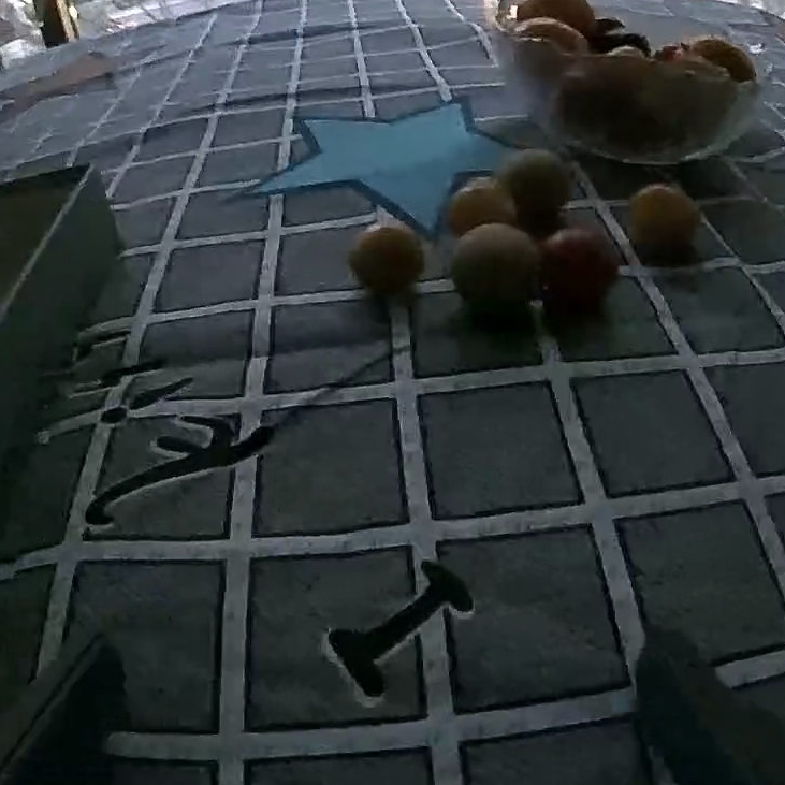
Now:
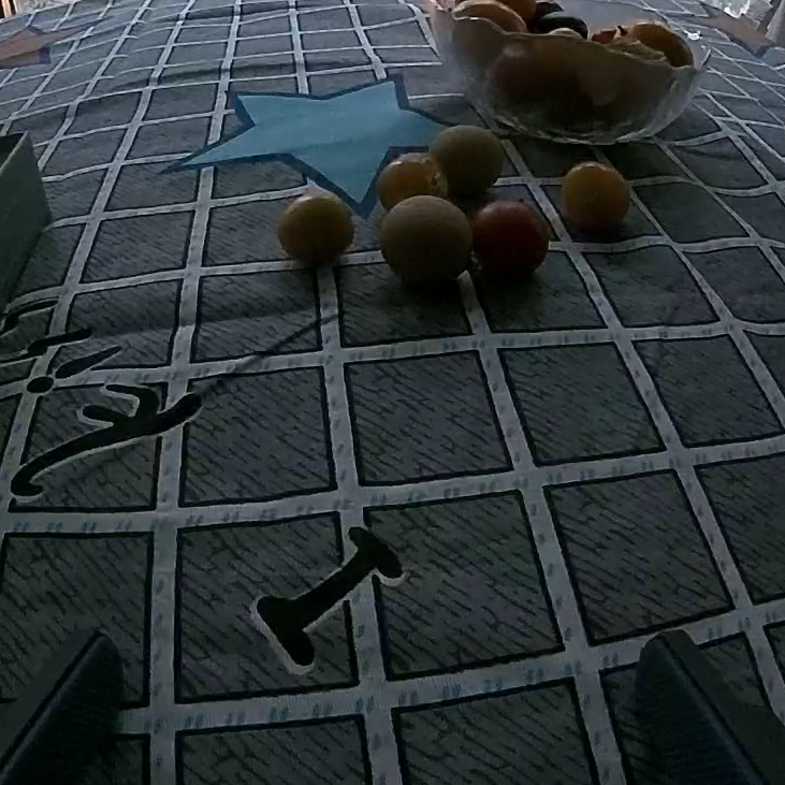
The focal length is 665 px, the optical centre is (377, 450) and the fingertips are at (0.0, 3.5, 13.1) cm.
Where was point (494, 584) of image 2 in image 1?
[563, 618]
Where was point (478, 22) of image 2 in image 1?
[540, 42]
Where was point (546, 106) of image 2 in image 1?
[611, 127]
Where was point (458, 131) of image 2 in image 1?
[525, 156]
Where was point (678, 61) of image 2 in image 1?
[741, 76]
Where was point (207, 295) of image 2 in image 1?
[280, 326]
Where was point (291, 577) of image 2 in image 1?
[363, 609]
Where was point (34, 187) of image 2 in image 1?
[104, 216]
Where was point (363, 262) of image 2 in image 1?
[434, 291]
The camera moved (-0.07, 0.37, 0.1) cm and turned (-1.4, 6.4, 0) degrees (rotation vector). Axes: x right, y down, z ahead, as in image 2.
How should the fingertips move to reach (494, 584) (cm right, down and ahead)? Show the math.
Same point in image 1: (563, 618)
Lens distortion: too large to triangulate
Depth ~ 12.8 cm
Right of the camera = (x - centre x) * depth / focal length = (494 - 377) * 12.8 / 665 = 2.3 cm
Down from the camera = (y - centre y) * depth / focal length = (584 - 450) * 12.8 / 665 = 2.6 cm
From the fingertips = (right, down, depth) - fingertips = (2.3, 2.6, 12.8) - (0.0, 3.5, 13.1) = (2.3, -0.9, -0.3) cm
Is that point where the fingertips would close? maybe
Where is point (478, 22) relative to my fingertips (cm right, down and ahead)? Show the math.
Same point in image 1: (540, 42)
Lens distortion: too large to triangulate
Depth ~ 22.5 cm
Right of the camera ~ 4.1 cm
Down from the camera ~ -17.2 cm
From the fingertips = (right, down, depth) - fingertips = (4.1, -17.2, 22.5) - (0.0, 3.5, 13.1) = (4.1, -20.7, 9.4) cm
Is that point where the fingertips would close? no
